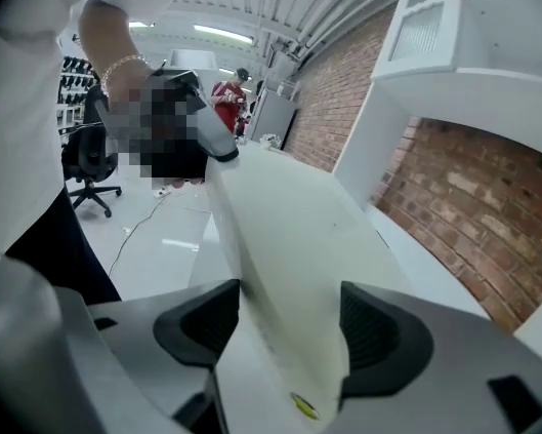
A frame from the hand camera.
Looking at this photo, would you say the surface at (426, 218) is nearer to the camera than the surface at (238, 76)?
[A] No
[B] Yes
[B]
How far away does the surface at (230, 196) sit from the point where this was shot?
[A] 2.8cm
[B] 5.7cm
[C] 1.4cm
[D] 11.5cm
[D]
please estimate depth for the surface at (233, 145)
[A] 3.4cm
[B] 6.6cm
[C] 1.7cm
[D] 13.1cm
[D]
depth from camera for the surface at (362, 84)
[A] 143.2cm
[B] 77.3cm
[B]
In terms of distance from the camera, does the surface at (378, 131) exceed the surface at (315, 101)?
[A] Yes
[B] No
[B]
